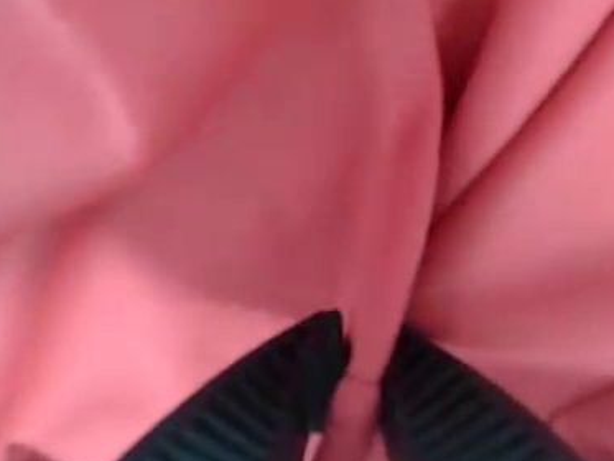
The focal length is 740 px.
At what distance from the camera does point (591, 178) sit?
0.115 m

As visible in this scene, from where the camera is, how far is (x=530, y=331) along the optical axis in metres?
0.127

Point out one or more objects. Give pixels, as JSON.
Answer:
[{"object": "red shirt", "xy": [277, 140]}]

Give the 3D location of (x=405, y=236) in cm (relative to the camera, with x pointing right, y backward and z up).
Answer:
(1.6, -12.0, -0.1)

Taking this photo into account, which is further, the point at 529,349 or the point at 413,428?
the point at 529,349

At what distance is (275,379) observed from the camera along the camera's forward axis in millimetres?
115

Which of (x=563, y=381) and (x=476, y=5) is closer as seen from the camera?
(x=476, y=5)

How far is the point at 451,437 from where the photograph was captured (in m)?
0.102

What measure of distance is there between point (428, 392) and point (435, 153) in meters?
0.037

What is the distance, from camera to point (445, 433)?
10.3 centimetres

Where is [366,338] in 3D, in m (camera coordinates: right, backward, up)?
(0.010, -0.125, -0.018)

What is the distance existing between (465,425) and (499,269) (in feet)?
0.102

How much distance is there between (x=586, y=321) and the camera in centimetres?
12.5

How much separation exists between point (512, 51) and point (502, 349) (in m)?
0.053

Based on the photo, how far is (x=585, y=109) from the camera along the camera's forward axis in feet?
0.358

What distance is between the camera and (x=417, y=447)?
0.103 metres
